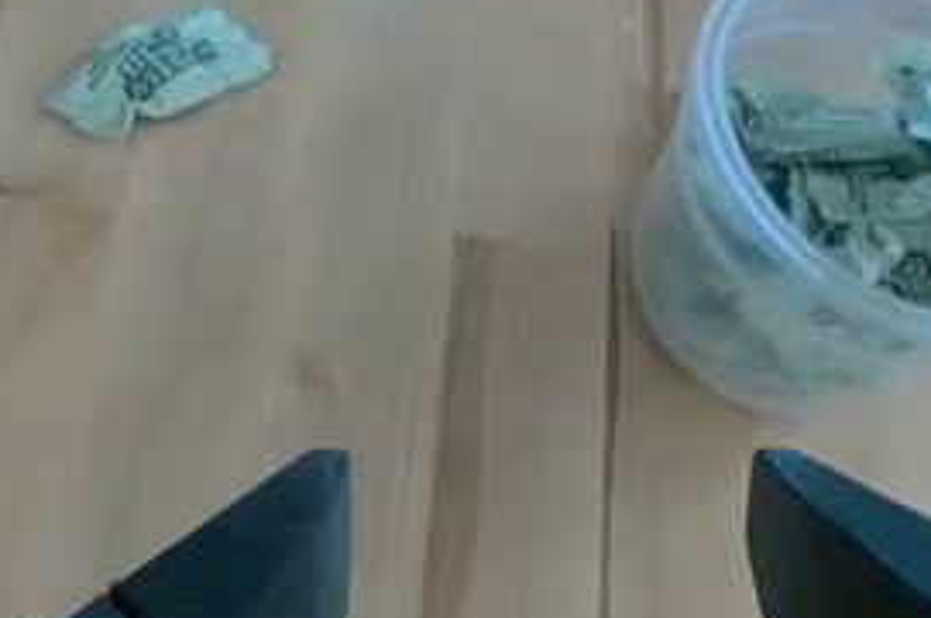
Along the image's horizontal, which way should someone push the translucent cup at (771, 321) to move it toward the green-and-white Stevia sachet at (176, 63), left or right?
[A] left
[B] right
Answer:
A
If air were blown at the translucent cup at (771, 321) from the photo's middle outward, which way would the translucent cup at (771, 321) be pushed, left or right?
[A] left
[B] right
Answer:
B
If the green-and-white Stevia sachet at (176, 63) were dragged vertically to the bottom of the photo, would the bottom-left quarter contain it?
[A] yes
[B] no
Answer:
A
